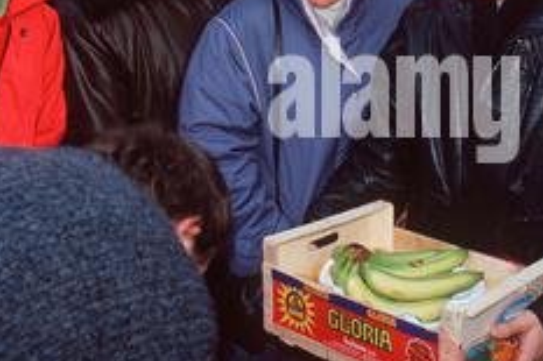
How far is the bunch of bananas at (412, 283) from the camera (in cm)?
199.7
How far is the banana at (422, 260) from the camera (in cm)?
205.7
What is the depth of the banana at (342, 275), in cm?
205.1
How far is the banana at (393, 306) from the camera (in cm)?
193.9
